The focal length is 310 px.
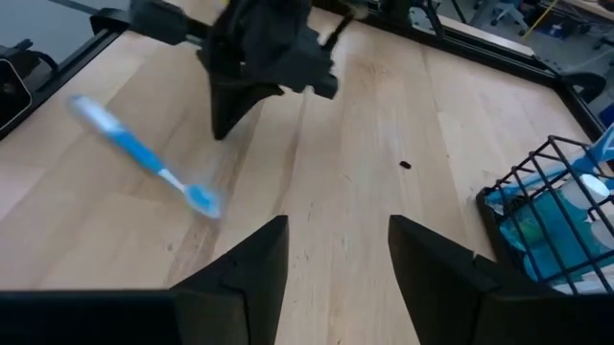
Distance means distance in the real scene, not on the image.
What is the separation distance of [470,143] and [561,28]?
15.032 ft

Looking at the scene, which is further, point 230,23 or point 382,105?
point 382,105

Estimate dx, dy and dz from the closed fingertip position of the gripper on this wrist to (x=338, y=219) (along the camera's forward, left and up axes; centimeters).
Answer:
(17.1, -1.6, -2.3)

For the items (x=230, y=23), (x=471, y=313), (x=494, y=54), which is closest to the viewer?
(x=471, y=313)

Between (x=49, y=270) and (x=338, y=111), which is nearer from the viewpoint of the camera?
(x=49, y=270)

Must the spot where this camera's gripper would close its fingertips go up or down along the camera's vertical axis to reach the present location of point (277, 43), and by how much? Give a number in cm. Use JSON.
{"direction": "up", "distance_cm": 11.5}

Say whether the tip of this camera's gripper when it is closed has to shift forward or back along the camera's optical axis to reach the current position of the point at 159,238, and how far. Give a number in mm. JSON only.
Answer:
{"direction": "forward", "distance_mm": 118}

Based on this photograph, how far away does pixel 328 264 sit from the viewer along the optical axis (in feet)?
0.82

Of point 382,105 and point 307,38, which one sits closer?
point 307,38

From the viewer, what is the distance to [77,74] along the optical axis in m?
0.30

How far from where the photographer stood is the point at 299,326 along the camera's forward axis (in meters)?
0.22

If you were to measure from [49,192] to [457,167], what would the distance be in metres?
0.40

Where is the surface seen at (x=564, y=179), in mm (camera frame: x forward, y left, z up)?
(301, -252, -6)

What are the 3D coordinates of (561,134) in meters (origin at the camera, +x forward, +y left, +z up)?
(0.504, -0.417, 0.064)

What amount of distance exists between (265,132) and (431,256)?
26.9cm

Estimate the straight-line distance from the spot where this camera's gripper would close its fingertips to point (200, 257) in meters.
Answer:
0.15

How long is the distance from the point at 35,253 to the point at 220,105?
6.69 inches

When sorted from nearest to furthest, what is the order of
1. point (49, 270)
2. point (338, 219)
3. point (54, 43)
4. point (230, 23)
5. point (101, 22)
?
1. point (49, 270)
2. point (230, 23)
3. point (338, 219)
4. point (54, 43)
5. point (101, 22)

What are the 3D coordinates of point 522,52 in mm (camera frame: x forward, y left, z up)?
(689, -482, 274)

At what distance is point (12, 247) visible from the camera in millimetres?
198

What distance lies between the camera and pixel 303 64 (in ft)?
0.78

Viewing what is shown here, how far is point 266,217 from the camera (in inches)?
10.35

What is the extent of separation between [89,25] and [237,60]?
22.6cm

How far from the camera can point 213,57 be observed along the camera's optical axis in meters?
0.26

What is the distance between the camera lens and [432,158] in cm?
37.4

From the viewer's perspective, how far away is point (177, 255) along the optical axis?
0.22 m

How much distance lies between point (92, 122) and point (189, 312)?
1.001ft
